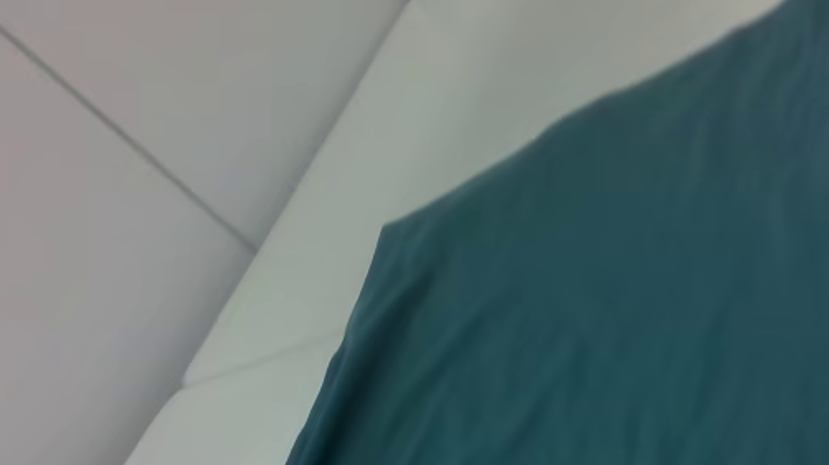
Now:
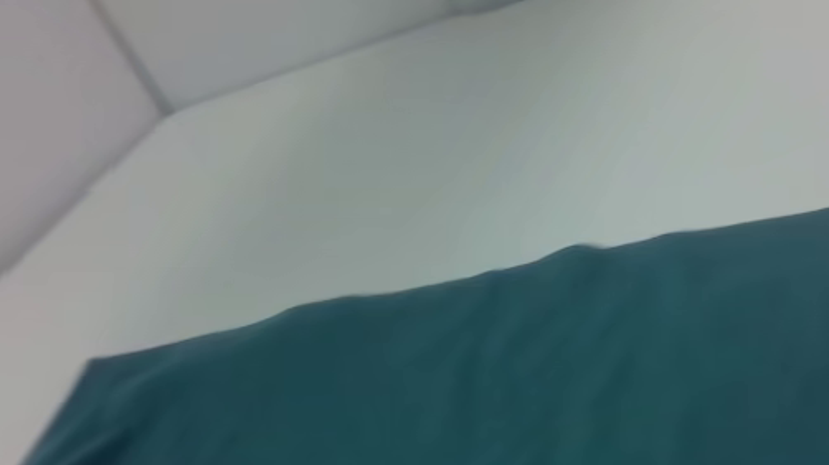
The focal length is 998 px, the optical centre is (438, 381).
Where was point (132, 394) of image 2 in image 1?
[423, 238]
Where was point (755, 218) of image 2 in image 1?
out of view
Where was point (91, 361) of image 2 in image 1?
[385, 227]
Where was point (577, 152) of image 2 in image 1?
out of view
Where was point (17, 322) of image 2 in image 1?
[315, 218]
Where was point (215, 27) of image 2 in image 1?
out of view
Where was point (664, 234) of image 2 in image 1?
out of view
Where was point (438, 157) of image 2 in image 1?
out of view
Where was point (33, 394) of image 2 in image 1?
[344, 267]
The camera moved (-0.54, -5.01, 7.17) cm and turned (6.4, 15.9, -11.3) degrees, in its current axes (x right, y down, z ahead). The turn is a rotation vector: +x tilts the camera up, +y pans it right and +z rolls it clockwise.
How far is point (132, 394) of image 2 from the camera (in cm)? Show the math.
In image 1: (423, 238)
Lens distortion: small
Corrected for the turn = (423, 238) rotated by (-6.4, -15.9, 11.3) degrees = (159, 319)
Parallax in y = 319 - 394 = -75 px
Pixels from centre = 319 - 381 = -62 px
Depth = (focal length * move down - pixels from centre * move ahead) / parallax = (998 * (-5.01) - (-62) * 7.17) / (-75) = (-4999.98 - (-444.54)) / (-75) = -4555.44 / (-75) = 60.7 cm
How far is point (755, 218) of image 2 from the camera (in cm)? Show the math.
In image 1: out of view, so can't triangulate
Depth by eye ~ 48.7 cm
